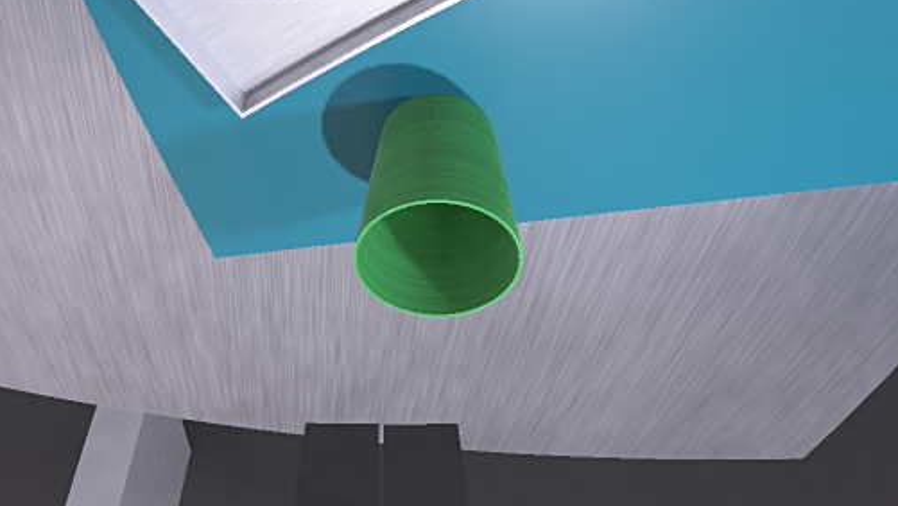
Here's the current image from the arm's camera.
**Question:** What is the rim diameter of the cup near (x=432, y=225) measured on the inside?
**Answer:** 1.9 inches.

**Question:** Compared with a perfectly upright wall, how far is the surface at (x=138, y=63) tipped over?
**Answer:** 90 deg.

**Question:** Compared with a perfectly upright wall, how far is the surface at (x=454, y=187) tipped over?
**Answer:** 4 deg.

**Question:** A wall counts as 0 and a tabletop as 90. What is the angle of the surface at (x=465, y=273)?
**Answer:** 4 deg.

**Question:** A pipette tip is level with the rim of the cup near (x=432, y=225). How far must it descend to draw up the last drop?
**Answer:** 2.3 inches.

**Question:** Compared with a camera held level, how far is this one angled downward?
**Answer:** 44 deg.

